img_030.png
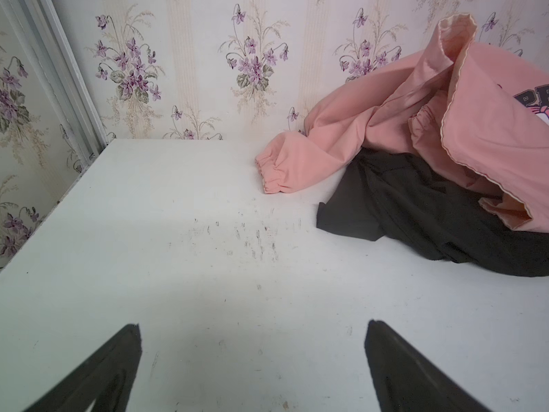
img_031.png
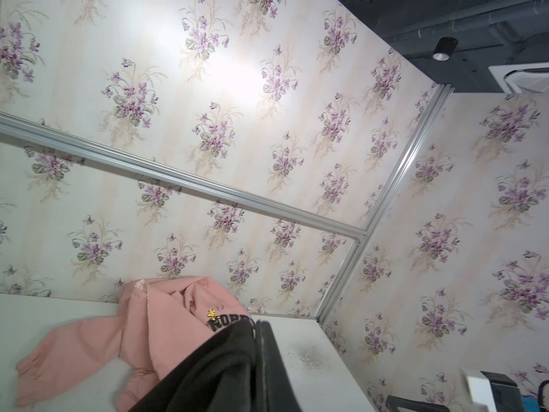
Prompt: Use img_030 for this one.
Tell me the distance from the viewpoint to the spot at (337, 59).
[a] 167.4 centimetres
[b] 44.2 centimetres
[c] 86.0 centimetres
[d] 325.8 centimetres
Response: b

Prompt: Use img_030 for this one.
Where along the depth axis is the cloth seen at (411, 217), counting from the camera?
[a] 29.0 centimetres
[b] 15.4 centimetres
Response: a

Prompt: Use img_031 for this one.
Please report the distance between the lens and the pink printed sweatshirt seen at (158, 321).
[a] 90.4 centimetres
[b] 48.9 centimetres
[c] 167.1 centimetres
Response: b

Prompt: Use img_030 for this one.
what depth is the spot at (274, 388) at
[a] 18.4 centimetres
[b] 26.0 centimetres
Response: a

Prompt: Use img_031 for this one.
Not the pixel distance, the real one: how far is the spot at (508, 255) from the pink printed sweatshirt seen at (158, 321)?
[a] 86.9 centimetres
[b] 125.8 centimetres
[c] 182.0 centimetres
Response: a

